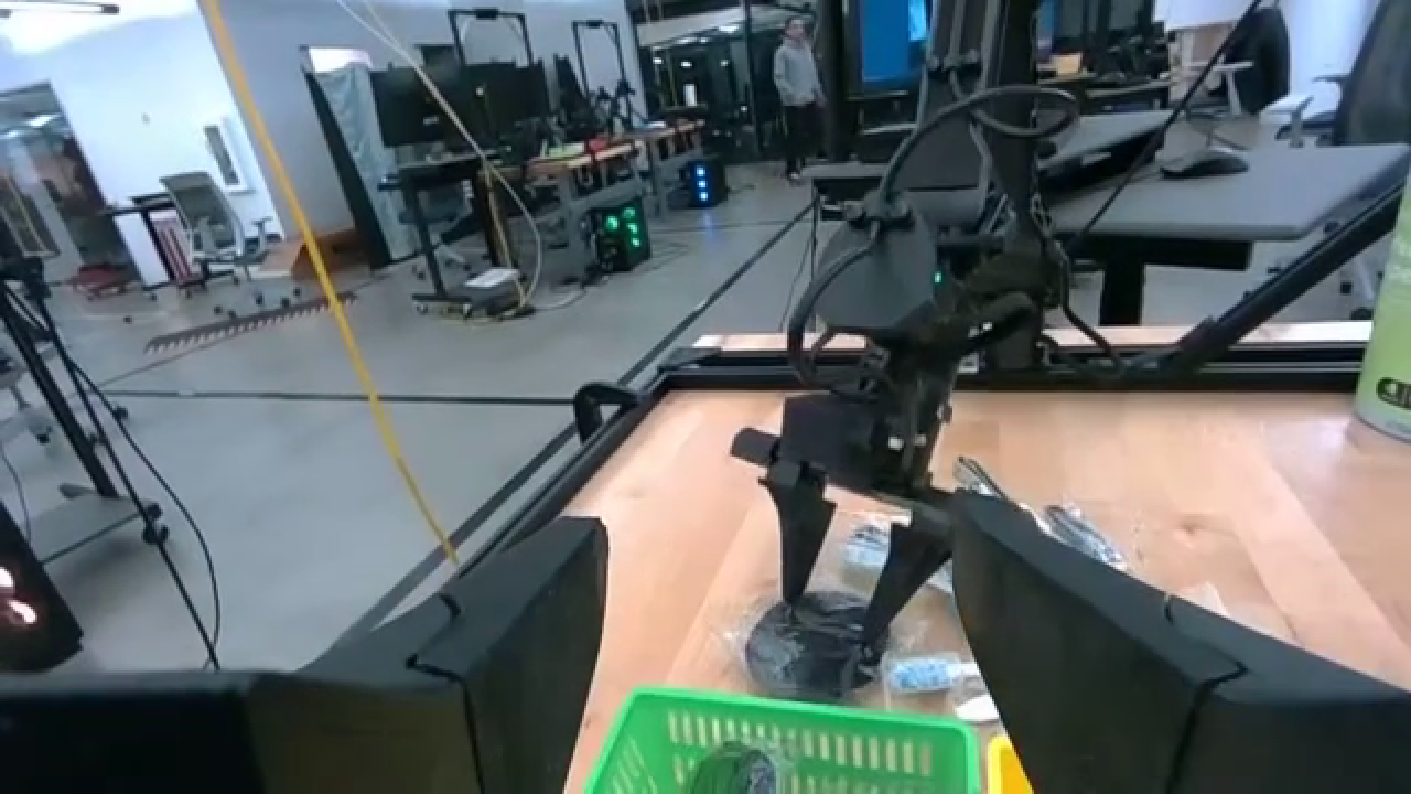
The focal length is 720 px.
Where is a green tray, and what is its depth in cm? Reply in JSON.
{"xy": [885, 750], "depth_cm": 30.0}
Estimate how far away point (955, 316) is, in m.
0.385
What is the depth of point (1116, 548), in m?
0.459
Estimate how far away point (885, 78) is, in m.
1.201
